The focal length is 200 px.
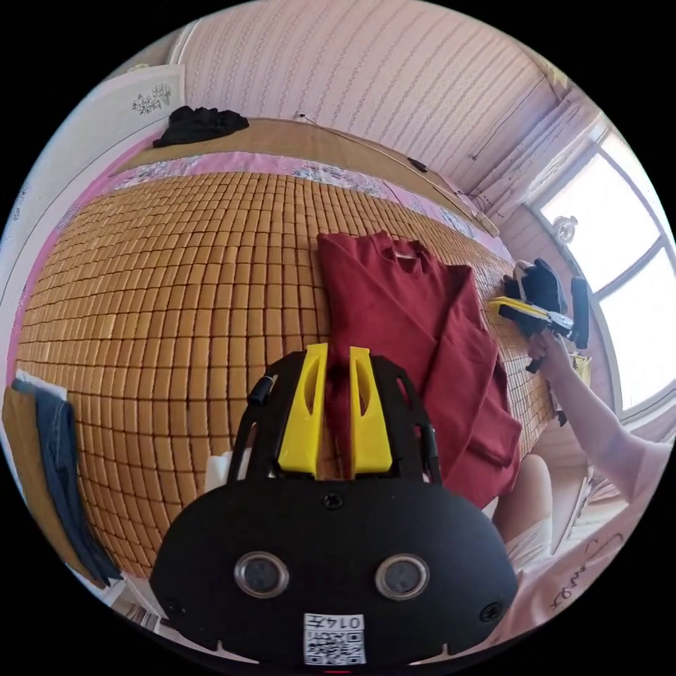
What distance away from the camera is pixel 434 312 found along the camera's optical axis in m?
0.350

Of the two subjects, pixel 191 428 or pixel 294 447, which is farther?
pixel 191 428

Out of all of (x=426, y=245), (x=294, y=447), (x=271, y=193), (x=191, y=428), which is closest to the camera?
(x=294, y=447)

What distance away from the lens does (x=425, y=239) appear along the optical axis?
1.543 ft

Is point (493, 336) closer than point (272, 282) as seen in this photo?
No

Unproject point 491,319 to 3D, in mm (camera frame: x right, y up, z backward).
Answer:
(424, 73, -461)

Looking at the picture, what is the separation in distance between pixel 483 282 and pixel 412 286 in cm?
38.5

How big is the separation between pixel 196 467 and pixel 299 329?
0.198 m

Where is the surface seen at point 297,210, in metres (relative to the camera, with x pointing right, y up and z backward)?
(-0.087, 0.271, -0.341)

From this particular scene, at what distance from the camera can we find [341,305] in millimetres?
255

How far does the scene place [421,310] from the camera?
0.334 metres

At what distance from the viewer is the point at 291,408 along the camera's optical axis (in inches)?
3.13

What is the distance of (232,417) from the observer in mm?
181

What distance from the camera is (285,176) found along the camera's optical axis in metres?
0.384

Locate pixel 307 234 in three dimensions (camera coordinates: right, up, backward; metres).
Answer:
(-0.060, 0.197, -0.321)

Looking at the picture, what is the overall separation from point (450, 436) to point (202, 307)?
1.217 feet

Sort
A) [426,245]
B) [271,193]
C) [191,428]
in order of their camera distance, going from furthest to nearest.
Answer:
[426,245] > [271,193] > [191,428]

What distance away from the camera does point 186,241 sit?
23.4 centimetres

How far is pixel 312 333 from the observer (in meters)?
0.250

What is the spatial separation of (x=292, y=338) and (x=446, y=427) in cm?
23.9

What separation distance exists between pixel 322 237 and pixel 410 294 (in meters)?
0.178

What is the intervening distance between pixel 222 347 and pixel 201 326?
0.040 m
